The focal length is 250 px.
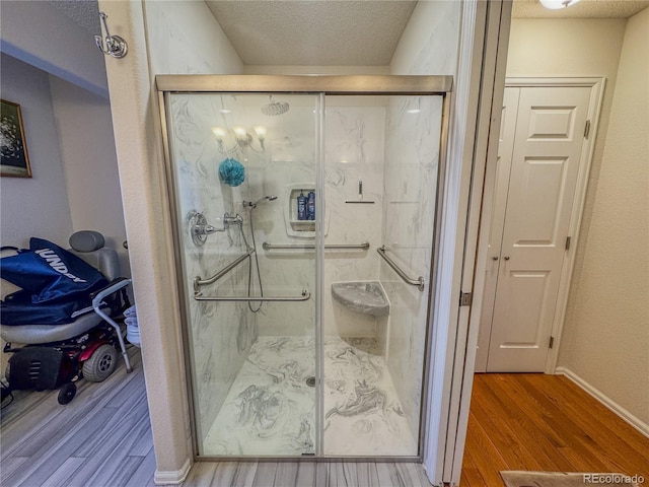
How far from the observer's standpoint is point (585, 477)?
1.29m

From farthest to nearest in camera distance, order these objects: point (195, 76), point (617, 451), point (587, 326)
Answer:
point (587, 326) → point (617, 451) → point (195, 76)

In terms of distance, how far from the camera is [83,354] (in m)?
1.87

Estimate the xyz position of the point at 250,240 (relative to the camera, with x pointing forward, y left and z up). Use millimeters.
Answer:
(1998, 577, 20)

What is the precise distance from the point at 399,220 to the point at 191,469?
189 cm

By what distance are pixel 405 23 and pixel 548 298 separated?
7.25ft

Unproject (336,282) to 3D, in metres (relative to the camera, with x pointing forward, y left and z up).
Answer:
(2.47, -0.11, -0.38)

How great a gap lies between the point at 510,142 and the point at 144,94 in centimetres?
213

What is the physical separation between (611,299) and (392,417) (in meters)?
1.62

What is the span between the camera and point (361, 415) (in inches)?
65.6

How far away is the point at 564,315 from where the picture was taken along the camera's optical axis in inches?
75.3

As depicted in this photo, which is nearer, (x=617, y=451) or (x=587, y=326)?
(x=617, y=451)

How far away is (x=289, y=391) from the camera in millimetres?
1697

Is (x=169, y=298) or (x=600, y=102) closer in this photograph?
(x=169, y=298)

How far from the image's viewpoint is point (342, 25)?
171 cm

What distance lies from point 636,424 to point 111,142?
4.43 meters

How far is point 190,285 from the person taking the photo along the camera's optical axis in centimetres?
132

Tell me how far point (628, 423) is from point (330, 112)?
298 cm

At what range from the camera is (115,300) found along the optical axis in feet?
6.91

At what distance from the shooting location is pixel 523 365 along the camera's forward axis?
6.65 feet

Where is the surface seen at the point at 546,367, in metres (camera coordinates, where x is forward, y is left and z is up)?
(2.01, -1.75, -0.98)

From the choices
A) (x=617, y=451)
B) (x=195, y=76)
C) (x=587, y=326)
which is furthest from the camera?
(x=587, y=326)

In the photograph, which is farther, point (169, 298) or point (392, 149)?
point (392, 149)
